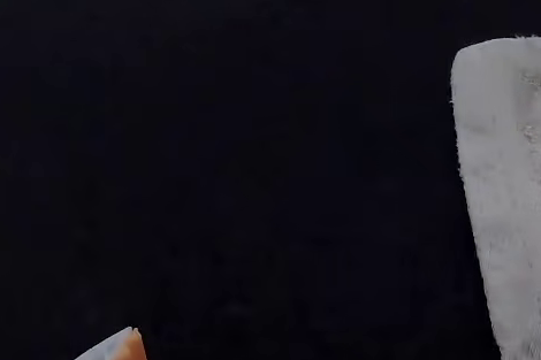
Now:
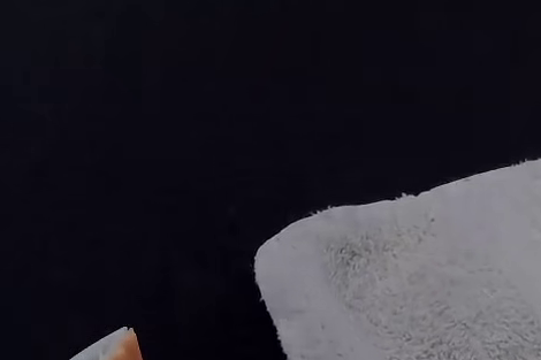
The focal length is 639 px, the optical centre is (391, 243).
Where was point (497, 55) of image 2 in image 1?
out of view
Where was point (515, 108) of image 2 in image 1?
out of view
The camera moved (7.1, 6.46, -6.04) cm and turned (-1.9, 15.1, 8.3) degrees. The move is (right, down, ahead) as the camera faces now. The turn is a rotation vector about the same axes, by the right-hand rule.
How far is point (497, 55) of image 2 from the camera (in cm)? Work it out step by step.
Match in image 1: out of view, so can't triangulate
Depth by eye ≈ 24.0 cm
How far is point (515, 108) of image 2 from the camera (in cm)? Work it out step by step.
Match in image 1: out of view, so can't triangulate
Depth by eye ≈ 22.5 cm
